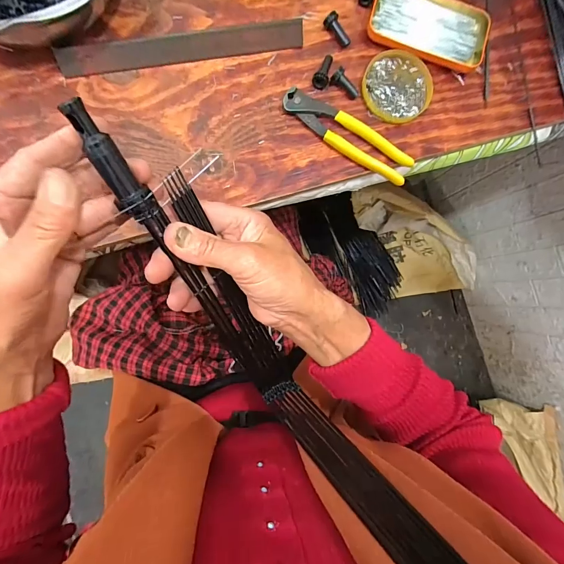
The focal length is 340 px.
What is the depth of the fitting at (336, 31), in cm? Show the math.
Edges: (329, 13), (345, 48)
Actual size parallel to the image plane ≈ 4.5 cm
Size in the image = √((345 - 329)² + (48 - 13)²) = 38 px
Depth = focal length × actual size / size in the image = 340 × 4.5 / 38 = 40.3 cm
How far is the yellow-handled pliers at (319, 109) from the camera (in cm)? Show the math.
Edges: (282, 99), (404, 179)
Actual size parallel to the image plane ≈ 16.8 cm
Size in the image = √((404 - 282)² + (179 - 99)²) = 146 px
Depth = focal length × actual size / size in the image = 340 × 16.8 / 146 = 39.1 cm
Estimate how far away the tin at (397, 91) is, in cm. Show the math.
Edges: (396, 49), (396, 124)
Actual size parallel to the image plane ≈ 8.9 cm
Size in the image = 124 - 49 = 75 px
Depth = focal length × actual size / size in the image = 340 × 8.9 / 75 = 40.3 cm
